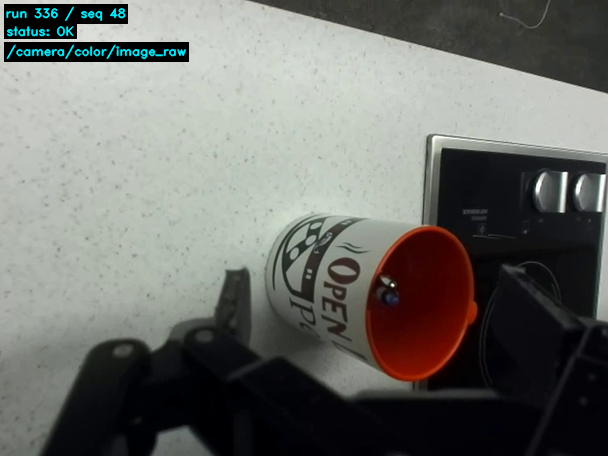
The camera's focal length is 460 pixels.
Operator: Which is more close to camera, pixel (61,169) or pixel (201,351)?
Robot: pixel (201,351)
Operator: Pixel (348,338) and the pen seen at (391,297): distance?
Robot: 1.6 inches
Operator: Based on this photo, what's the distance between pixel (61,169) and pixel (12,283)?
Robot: 2.3 inches
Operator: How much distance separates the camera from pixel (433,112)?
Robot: 14.8 inches
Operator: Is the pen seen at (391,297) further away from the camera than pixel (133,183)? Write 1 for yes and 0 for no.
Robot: 0
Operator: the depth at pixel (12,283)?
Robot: 8.5 inches
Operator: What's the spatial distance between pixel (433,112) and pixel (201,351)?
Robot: 12.6 inches
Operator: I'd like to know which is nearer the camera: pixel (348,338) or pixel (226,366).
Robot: pixel (226,366)
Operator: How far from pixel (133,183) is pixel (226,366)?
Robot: 6.7 inches
